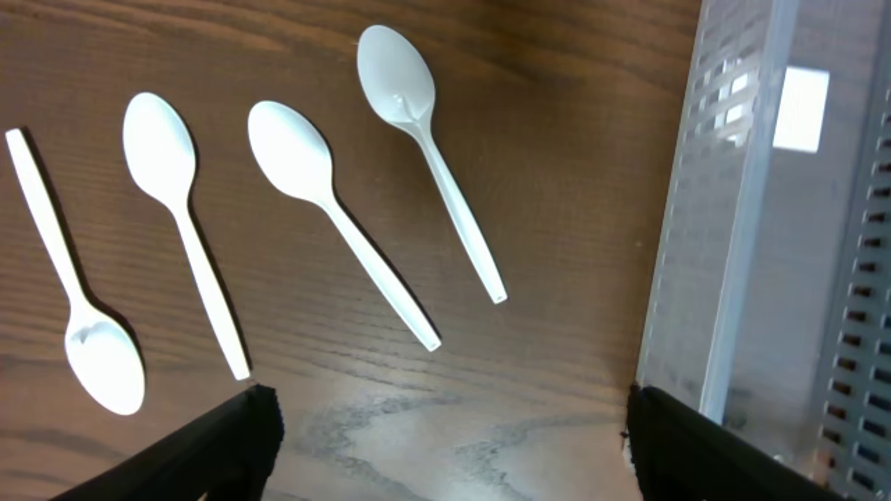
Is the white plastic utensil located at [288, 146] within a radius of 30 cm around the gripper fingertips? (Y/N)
Y
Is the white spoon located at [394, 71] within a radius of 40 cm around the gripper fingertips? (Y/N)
Y
